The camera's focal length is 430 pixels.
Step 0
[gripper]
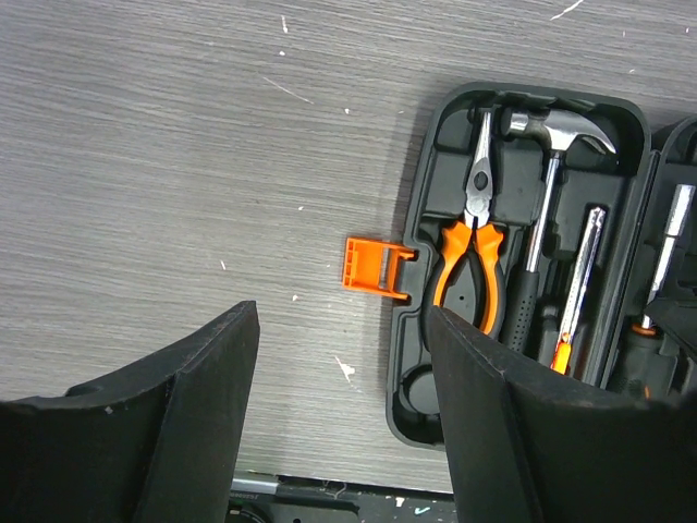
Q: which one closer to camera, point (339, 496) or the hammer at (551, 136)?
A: The hammer at (551, 136).
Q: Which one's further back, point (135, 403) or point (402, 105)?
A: Point (402, 105).
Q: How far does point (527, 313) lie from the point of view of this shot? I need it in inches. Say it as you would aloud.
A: Twelve inches.
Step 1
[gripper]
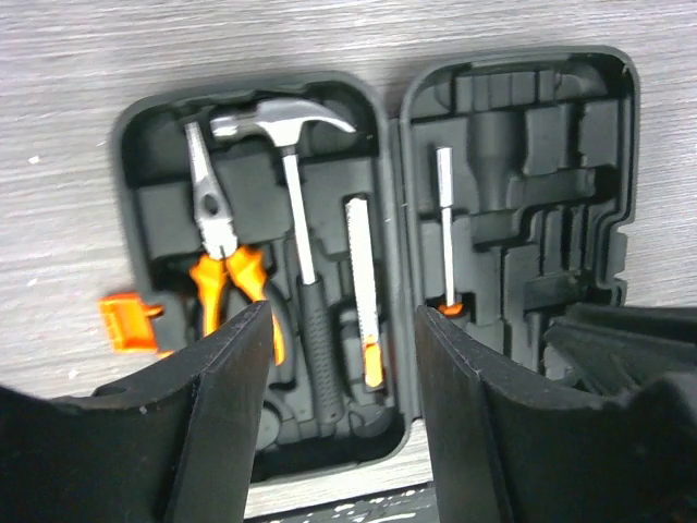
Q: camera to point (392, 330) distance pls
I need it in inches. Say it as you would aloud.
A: Eleven inches.
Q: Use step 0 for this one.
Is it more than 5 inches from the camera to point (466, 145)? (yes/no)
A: Yes.
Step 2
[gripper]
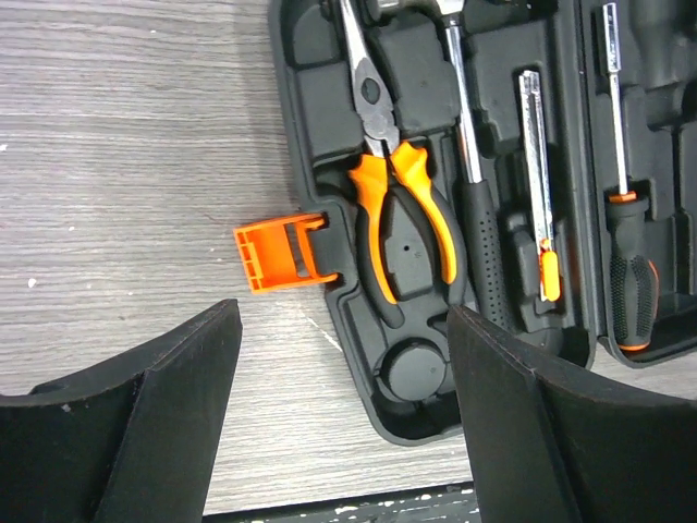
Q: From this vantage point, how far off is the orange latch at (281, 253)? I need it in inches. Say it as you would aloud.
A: Nine inches.
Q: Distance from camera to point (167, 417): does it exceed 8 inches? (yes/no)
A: No.
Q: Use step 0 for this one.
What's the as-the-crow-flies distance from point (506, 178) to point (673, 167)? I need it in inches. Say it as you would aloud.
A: Four inches.
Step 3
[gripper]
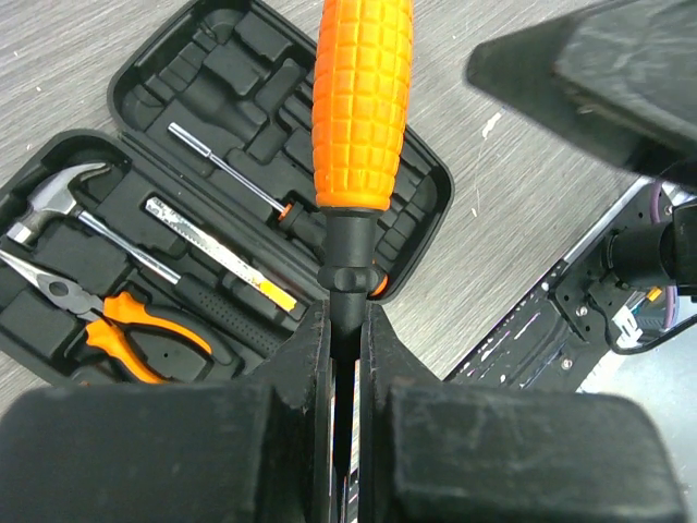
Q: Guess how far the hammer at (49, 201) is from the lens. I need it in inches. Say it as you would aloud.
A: Eleven inches.
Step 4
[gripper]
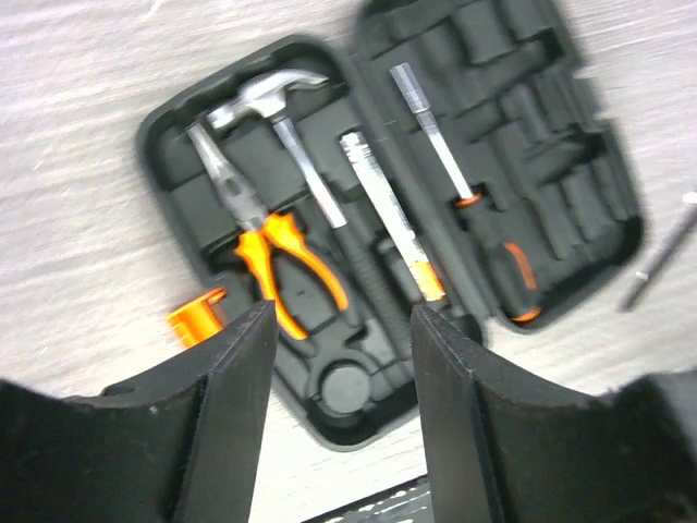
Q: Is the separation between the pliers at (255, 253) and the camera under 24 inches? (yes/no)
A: Yes.
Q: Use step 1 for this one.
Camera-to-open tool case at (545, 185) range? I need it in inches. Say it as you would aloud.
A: Eleven inches.
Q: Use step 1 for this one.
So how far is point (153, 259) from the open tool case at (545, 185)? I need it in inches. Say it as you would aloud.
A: Ten inches.
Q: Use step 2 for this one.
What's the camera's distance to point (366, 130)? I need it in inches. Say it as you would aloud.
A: Eight inches.
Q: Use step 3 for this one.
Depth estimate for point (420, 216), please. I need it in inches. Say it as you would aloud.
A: Fifteen inches.
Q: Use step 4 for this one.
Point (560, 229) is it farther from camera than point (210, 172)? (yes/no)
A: Yes.
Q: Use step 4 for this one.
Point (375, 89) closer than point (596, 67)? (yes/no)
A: Yes.
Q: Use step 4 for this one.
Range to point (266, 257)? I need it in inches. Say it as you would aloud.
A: Eleven inches.
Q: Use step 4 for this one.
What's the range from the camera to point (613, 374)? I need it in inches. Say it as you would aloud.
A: Fourteen inches.
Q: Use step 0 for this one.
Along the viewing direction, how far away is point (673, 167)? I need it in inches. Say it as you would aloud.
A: Eleven inches.
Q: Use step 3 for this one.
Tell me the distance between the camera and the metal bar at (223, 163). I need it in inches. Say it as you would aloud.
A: Twelve inches.
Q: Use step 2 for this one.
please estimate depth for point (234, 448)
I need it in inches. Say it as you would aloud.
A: Ten inches.
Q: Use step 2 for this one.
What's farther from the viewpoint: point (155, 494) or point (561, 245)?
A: Point (561, 245).
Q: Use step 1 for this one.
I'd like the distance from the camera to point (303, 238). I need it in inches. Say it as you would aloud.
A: Ten inches.
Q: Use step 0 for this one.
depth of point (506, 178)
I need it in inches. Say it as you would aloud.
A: Eleven inches.
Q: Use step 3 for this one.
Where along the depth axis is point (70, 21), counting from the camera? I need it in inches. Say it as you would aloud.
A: Twelve inches.
